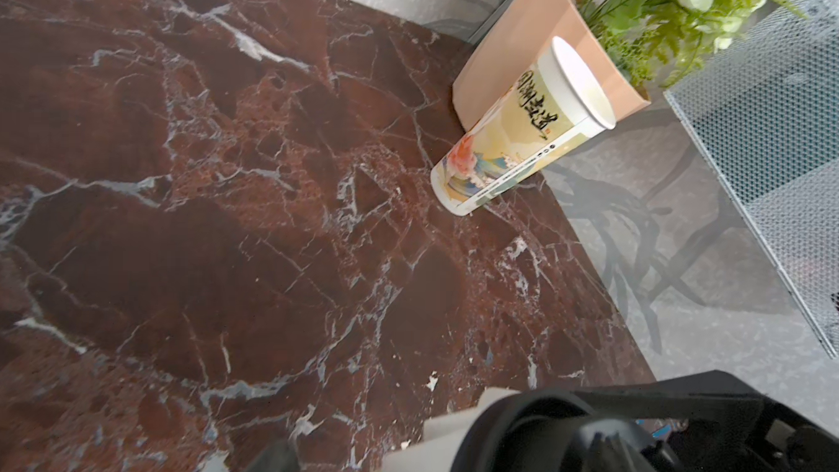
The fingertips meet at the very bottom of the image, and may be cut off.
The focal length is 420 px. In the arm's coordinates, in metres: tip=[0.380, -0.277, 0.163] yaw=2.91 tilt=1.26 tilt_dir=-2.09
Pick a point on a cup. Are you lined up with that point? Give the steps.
Cup: at (551, 113)
Going straight down, the gripper lands at: (443, 461)
Gap right in the image ≈ 0.140 m
Gap up in the image ≈ 0.265 m
Image right, in the arm's axes = (cos(yaw), sin(yaw)) = (cos(2.91), sin(2.91)) = (-0.973, 0.230)
Image up, in the arm's axes = (-sin(yaw), cos(yaw)) = (-0.230, -0.973)
Move = gap right * image right + gap up * image up = 0.140 * (-0.973, 0.230) + 0.265 * (-0.230, -0.973) = (-0.197, -0.226) m
New position = tip + move = (0.380, -0.277) + (-0.197, -0.226) = (0.183, -0.503) m
Distance to move = sqrt((-0.197)^2 + (-0.226)^2) = 0.300 m
Lined up (within 0.02 m)? 0.300 >= 0.02, so no
